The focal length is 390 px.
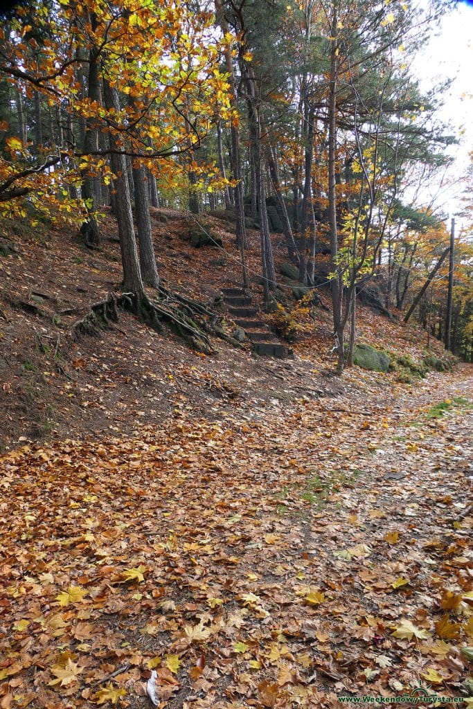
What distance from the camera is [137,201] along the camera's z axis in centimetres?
1138

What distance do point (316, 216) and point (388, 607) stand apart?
79.0ft

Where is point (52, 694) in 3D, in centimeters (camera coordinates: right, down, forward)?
(-115, 213, 242)

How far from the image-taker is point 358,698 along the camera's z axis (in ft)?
6.95

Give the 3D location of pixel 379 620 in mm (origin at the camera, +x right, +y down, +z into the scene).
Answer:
(978, 1826, 2650)

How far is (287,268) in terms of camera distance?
19156 mm

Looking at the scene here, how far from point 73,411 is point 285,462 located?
3.65 meters

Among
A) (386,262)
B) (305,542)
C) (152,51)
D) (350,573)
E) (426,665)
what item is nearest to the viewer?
(426,665)

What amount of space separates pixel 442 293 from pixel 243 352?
22721mm

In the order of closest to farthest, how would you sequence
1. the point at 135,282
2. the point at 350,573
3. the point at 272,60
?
the point at 350,573, the point at 135,282, the point at 272,60

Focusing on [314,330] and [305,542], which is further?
[314,330]

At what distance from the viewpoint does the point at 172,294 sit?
1212 cm

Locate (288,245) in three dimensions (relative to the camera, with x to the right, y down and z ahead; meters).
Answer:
(2.85, -5.99, 21.22)

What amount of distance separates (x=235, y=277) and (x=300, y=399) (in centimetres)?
864

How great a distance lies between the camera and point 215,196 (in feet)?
113

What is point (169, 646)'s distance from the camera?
2713mm

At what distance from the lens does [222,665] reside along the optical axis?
251 centimetres

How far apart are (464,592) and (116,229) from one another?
54.8 ft

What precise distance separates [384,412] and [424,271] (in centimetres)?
2074

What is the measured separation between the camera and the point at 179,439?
266 inches

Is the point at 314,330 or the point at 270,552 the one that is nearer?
the point at 270,552

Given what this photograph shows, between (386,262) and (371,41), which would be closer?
(371,41)

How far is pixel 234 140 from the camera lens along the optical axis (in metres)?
14.9
